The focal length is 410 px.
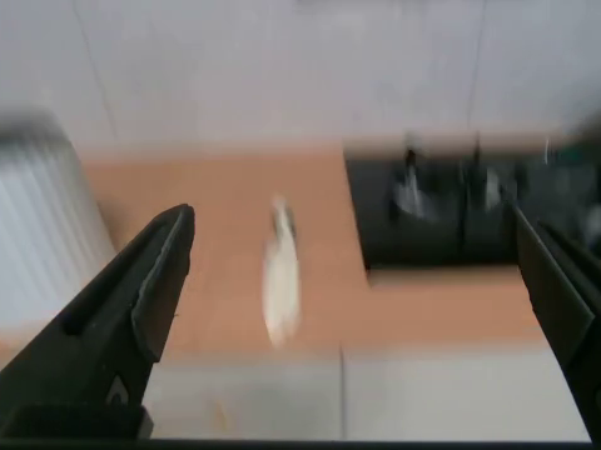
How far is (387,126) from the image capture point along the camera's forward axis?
893 millimetres

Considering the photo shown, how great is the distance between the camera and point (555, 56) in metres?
0.803

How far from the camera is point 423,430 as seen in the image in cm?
52.4

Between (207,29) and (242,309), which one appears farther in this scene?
(207,29)

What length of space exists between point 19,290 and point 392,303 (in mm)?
392

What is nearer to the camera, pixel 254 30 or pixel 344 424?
pixel 344 424

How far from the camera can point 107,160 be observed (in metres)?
0.891

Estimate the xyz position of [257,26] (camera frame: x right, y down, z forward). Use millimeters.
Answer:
(-82, -382, 786)

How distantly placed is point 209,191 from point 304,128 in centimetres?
28.2

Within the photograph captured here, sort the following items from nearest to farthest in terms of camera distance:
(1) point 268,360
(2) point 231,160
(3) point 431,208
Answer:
(1) point 268,360, (3) point 431,208, (2) point 231,160

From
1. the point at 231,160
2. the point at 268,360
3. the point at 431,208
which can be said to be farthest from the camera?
the point at 231,160

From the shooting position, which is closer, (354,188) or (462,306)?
(462,306)

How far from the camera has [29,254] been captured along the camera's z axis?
41.1 cm

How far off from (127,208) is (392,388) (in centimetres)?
51.6

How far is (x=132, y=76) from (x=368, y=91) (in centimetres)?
48.9

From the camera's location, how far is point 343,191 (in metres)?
0.698

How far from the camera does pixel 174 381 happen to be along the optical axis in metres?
0.454

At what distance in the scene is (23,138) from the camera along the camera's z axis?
1.449 ft

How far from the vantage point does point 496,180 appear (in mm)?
645

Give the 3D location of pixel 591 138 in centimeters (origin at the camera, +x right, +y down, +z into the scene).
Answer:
(62.5, -18.7, 83.9)

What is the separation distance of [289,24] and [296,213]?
0.391m

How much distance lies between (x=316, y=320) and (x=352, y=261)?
0.368 feet

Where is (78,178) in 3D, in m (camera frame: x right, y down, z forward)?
(-0.245, -0.052, 0.460)
